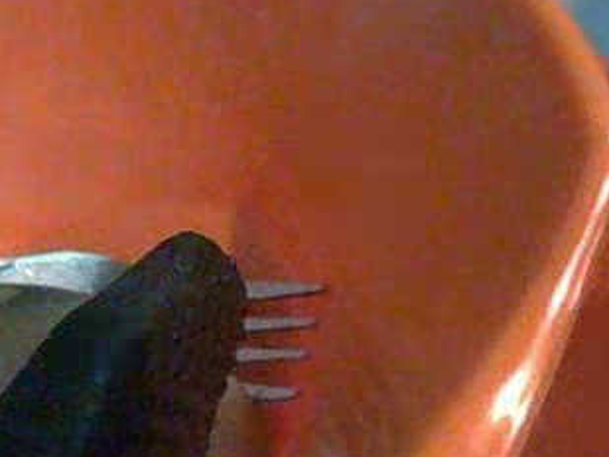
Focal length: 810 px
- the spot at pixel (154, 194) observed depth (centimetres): 17.1
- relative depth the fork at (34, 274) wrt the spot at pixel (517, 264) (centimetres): 6.9
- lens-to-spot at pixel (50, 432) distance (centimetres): 6.9
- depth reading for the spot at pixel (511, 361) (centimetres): 7.7
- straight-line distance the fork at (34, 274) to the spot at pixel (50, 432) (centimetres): 9.1
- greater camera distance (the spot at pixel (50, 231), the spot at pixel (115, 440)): spot at pixel (50, 231)
